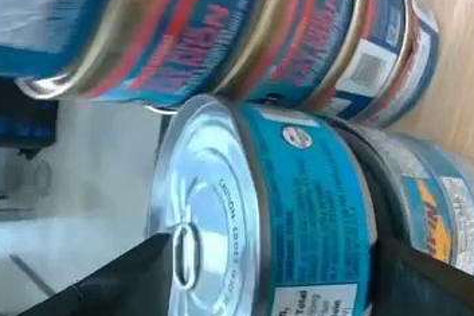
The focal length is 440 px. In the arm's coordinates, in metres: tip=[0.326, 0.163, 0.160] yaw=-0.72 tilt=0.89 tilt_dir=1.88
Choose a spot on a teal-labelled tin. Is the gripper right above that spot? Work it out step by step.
Teal-labelled tin: at (269, 260)
Going straight down, the gripper lands at: (272, 258)
Gap right in the image ~ 0.009 m
Gap up in the image ~ 0.001 m
Image right, in the arm's axes = (cos(yaw), sin(yaw)) = (cos(-0.72), sin(-0.72)) = (0.752, -0.659)
Image up, in the arm's axes = (-sin(yaw), cos(yaw)) = (0.659, 0.752)
Move = gap right * image right + gap up * image up = 0.009 * (0.752, -0.659) + 0.001 * (0.659, 0.752) = (0.007, -0.005) m
New position = tip + move = (0.326, 0.163) + (0.007, -0.005) = (0.333, 0.158) m
Length of the move = sqrt(0.007**2 + (-0.005)**2) = 0.009 m
Lined up (within 0.02 m)? 0.009 < 0.02, so yes
